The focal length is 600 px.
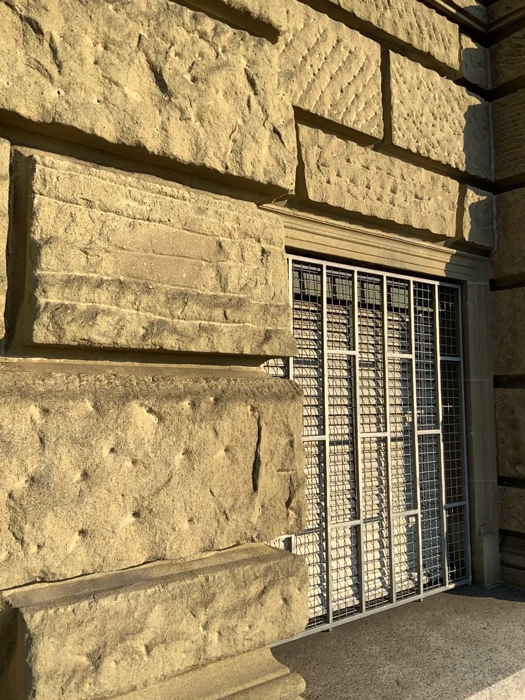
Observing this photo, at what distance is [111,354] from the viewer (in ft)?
4.94

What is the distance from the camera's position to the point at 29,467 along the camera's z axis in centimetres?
126

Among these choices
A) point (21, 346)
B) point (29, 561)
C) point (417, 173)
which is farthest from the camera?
point (417, 173)

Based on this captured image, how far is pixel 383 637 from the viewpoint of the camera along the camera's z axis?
2.30 metres

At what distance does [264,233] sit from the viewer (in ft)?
5.86

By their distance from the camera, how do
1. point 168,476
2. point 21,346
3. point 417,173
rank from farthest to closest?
point 417,173
point 168,476
point 21,346

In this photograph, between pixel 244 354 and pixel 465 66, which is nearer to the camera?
pixel 244 354

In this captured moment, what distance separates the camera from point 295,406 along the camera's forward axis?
1.76m

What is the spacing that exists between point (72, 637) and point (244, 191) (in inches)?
56.2

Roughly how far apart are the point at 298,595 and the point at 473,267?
2057mm

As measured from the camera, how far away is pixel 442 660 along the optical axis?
213cm

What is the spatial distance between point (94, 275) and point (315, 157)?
1.29 metres

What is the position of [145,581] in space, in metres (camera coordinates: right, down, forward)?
(-0.28, 0.56, 1.47)

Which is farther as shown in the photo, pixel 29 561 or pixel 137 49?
pixel 137 49

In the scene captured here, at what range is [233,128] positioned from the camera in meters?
1.70

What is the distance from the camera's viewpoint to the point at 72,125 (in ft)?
4.57

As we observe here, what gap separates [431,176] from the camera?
2854mm

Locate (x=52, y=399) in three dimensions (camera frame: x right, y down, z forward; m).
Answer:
(-0.46, 0.11, 1.31)

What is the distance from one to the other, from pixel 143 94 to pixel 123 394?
76cm

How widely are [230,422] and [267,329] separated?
29 centimetres

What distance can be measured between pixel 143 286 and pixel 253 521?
2.21 feet

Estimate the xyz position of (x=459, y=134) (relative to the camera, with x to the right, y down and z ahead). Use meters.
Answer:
(1.02, -1.11, 3.07)

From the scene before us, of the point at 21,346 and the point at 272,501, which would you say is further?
the point at 272,501
